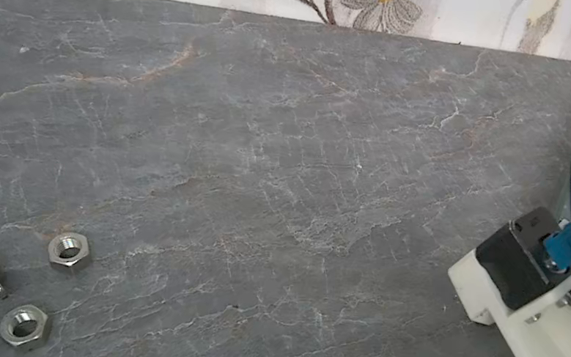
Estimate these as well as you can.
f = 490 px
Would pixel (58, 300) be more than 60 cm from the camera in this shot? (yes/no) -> No.
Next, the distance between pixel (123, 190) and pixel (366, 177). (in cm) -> They're about 20.2 cm apart.
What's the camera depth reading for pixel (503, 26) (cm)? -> About 62.2 cm from the camera.
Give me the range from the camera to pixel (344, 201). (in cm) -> It's 42.8 cm away.
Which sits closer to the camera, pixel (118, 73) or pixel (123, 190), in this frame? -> pixel (123, 190)
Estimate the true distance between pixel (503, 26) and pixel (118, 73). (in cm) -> Around 46.2 cm, point to point.
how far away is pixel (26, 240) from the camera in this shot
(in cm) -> It's about 37.4 cm away.
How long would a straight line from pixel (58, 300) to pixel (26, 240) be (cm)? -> They're about 5.1 cm apart.
